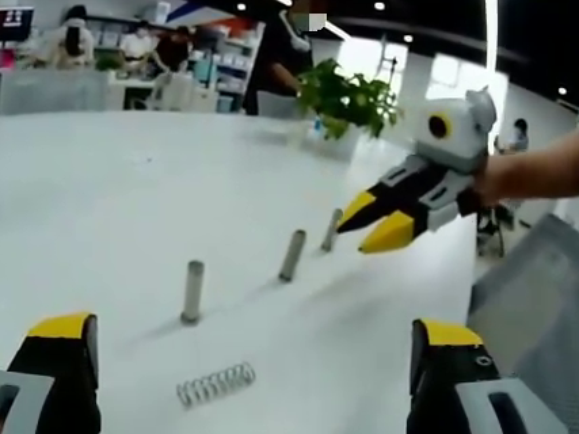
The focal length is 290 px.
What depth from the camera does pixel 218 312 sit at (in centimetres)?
23.3

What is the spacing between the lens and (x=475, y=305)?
0.363 m

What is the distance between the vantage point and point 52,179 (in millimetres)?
335

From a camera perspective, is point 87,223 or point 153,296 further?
point 87,223

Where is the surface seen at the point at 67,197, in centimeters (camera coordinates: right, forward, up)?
(-30.5, 31.1, 1.9)

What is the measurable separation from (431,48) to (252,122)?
14.936 ft

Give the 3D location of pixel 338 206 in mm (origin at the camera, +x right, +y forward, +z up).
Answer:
(91, 533, 18)

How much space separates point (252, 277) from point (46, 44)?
256.7 centimetres

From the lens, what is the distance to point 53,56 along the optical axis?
138.2 centimetres

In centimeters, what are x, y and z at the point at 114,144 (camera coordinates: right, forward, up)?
(-39.7, 55.4, 15.9)

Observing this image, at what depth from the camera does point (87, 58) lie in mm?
1541

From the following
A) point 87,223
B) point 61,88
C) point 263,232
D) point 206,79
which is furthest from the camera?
point 206,79

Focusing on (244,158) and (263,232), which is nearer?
(263,232)

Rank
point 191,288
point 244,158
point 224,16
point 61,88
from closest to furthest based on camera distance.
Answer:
point 191,288
point 244,158
point 61,88
point 224,16

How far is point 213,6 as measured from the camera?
4020 millimetres

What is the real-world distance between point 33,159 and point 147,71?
11.664 feet

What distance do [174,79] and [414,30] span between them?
4.002 meters

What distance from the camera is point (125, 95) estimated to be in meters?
2.382

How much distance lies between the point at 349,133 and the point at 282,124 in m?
0.633

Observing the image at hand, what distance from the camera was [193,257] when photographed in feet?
0.956

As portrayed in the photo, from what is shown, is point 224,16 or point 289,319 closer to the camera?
point 289,319

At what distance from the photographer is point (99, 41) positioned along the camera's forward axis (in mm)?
3116

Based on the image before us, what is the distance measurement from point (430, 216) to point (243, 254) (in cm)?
20.2
